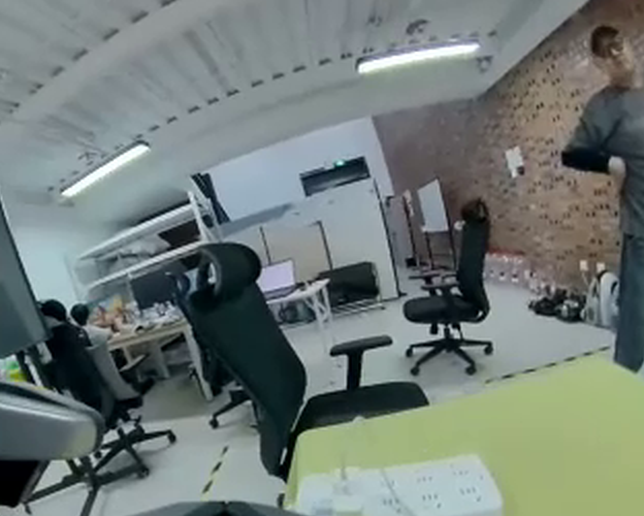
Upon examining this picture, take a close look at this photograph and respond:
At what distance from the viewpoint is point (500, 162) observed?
4053mm

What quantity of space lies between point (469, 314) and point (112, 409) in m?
2.37

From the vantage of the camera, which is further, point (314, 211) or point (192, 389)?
point (314, 211)

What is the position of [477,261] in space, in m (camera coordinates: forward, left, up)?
(2.171, -1.058, 0.012)

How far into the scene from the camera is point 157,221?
10.385 feet

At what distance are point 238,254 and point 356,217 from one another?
3.88 metres

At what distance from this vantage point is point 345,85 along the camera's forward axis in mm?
3698

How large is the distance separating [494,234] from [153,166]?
4.66 m

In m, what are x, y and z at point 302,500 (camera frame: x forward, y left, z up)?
(0.293, 0.007, -0.275)

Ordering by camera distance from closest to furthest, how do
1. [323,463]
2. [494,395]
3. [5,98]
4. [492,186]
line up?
[323,463], [494,395], [5,98], [492,186]

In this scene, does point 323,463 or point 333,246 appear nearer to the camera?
point 323,463

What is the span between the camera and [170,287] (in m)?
3.05

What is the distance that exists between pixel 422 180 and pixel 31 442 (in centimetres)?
703.6

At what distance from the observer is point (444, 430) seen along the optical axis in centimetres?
42.6

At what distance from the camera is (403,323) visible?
11.455 ft

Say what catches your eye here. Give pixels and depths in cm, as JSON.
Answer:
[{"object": "charger", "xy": [341, 500], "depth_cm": 28.7}]

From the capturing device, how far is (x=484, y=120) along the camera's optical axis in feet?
13.59

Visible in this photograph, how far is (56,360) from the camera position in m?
1.20
